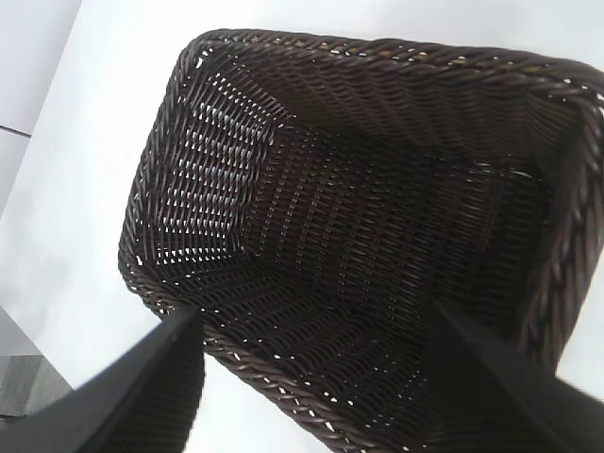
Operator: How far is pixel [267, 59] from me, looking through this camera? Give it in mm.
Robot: Depth: 311mm.
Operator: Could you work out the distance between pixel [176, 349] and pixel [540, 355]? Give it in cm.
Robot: 14.0cm
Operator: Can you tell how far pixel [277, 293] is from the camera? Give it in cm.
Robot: Looks like 34.6cm.
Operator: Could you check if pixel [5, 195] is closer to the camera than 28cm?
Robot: No
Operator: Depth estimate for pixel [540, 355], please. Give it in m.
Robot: Around 0.179m.
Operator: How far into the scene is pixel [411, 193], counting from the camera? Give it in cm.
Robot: Depth: 33.2cm.
